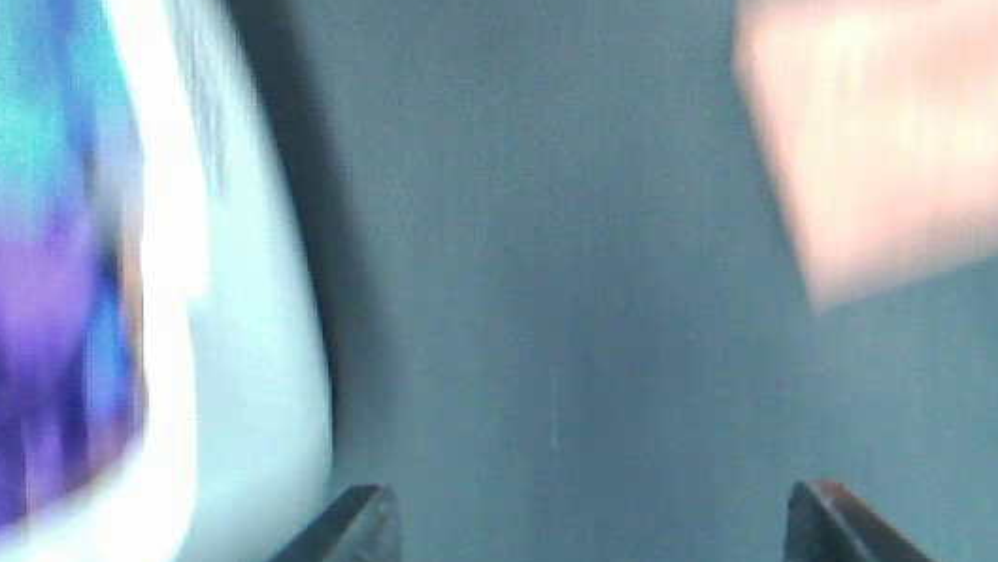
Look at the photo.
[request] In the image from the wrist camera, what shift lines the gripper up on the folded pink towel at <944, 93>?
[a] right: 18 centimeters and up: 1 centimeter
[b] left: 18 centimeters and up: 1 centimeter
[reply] a
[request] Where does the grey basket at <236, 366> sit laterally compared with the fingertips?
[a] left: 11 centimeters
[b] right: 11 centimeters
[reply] a
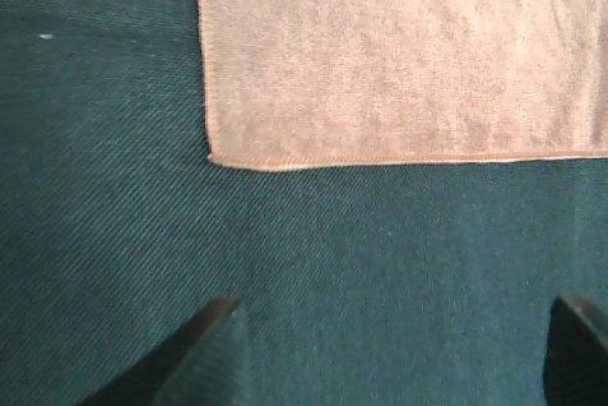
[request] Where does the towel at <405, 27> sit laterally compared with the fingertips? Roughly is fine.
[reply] right: 1 centimeter
